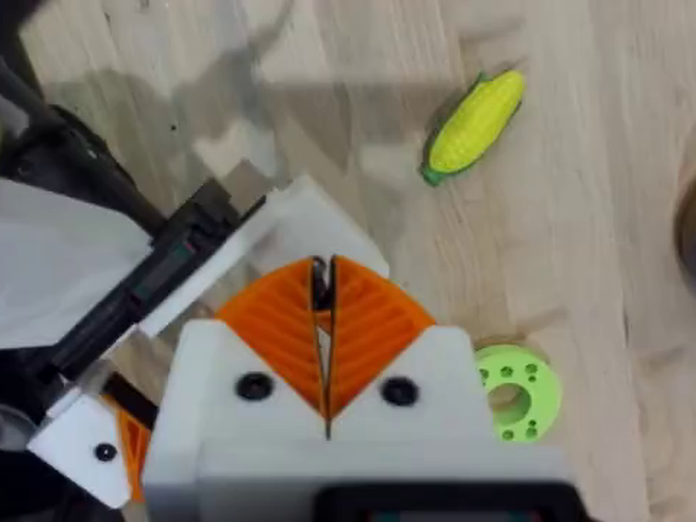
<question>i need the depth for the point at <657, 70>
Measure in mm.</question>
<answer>Roughly 395 millimeters.</answer>
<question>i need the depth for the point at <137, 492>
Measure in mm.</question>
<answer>Roughly 243 millimeters.</answer>
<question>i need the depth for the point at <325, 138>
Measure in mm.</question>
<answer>Roughly 381 millimeters.</answer>
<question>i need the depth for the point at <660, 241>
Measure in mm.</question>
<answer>Roughly 431 millimeters.</answer>
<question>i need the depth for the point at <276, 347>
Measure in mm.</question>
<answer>Roughly 139 millimeters.</answer>
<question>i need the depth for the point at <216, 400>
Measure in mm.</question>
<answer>Roughly 121 millimeters.</answer>
